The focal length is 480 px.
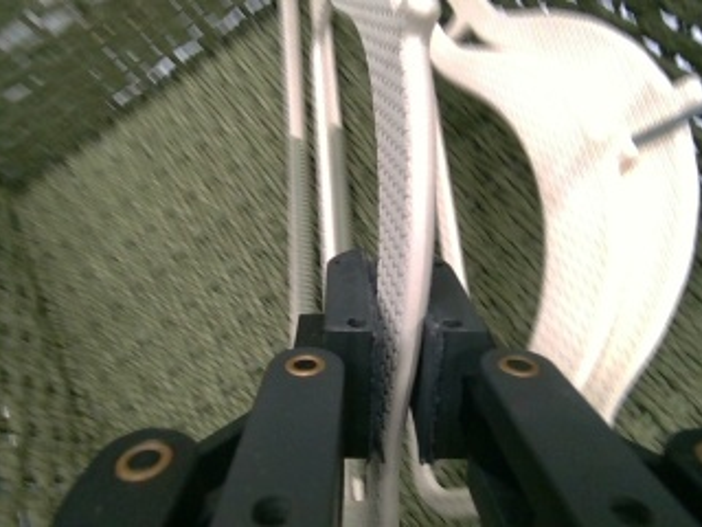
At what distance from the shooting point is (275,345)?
0.660ft

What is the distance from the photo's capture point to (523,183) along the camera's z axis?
0.667ft

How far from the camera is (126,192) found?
25.5 cm

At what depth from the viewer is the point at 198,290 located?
220 millimetres

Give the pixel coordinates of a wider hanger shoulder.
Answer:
[617,220]

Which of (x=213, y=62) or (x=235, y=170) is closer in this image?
(x=235, y=170)

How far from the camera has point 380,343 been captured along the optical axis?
0.278 feet

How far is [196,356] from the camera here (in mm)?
208

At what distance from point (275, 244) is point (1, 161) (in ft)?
0.573

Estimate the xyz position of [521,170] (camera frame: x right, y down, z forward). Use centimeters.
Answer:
(7.3, -4.0, 20.6)

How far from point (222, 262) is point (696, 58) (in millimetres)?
192

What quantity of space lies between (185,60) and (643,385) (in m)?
0.281

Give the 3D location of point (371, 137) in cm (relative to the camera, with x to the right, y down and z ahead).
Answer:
(1.0, -6.1, 23.1)

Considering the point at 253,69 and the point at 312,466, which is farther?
the point at 253,69

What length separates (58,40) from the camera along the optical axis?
0.766ft

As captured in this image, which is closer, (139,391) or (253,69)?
(139,391)

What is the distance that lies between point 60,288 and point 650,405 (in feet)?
0.870

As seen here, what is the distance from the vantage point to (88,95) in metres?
0.261
